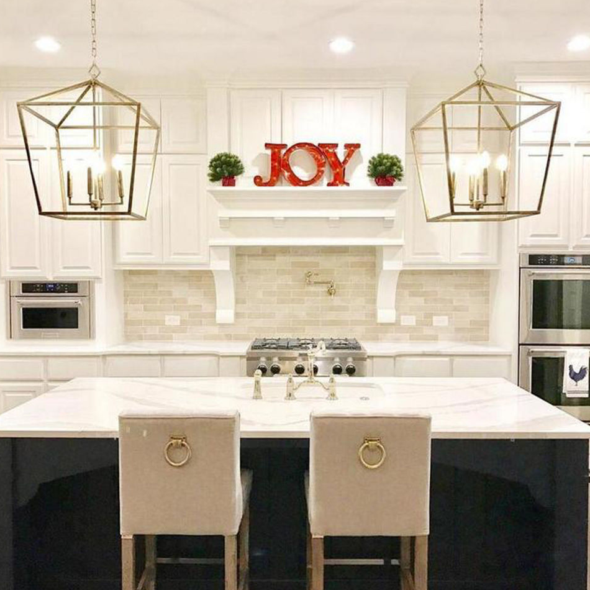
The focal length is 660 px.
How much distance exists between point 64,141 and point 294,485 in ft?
10.9

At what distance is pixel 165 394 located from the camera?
303 cm

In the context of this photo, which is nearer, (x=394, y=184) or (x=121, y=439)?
(x=121, y=439)

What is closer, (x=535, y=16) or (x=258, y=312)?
(x=535, y=16)

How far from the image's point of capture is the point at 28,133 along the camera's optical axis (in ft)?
15.9

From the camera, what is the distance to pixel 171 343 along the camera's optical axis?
533 cm

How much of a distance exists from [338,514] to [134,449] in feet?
2.37

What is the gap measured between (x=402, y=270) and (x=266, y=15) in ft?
7.39

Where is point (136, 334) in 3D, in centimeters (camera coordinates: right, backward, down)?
(-130, -544, 32)

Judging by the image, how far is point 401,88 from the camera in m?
4.92

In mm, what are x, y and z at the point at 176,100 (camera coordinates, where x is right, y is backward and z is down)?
(-899, -5043, -1480)

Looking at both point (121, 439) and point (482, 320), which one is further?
point (482, 320)

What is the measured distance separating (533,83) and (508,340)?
1858 millimetres

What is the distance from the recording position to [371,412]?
220 centimetres

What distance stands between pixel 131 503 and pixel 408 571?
1.14 metres

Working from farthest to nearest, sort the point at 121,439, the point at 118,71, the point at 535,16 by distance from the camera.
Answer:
1. the point at 118,71
2. the point at 535,16
3. the point at 121,439

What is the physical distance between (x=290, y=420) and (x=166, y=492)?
0.58m

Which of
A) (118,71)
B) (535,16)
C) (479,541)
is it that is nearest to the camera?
(479,541)

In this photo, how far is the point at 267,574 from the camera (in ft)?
9.15

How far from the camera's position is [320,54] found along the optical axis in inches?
178

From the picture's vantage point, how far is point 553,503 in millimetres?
2562

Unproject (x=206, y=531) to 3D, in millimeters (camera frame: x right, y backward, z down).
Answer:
(-300, -2241, 802)

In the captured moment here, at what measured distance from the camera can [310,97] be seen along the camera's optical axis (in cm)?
495
